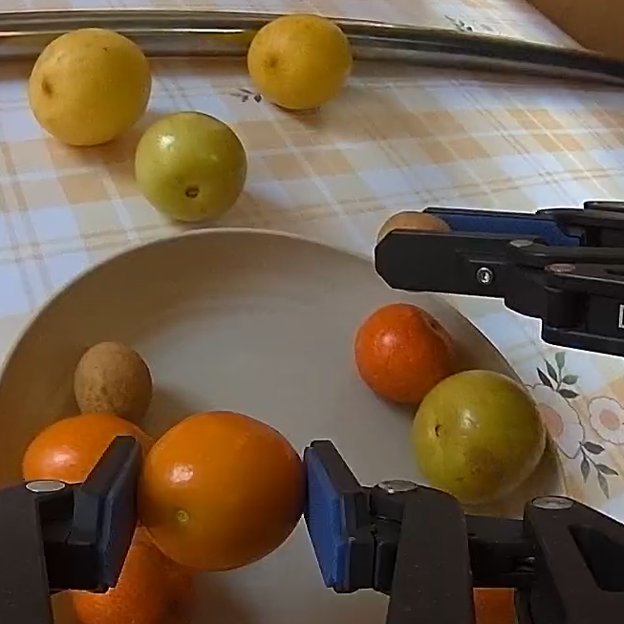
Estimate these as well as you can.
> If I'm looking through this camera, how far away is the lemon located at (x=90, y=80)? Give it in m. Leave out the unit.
0.30
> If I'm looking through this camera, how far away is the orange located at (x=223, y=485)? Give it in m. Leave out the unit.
0.13
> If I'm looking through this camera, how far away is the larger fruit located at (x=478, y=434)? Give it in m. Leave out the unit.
0.22
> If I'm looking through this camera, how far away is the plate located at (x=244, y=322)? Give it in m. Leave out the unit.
0.28
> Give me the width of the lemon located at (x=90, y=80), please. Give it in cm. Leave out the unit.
6
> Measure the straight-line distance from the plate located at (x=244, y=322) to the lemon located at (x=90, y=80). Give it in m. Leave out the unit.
0.12
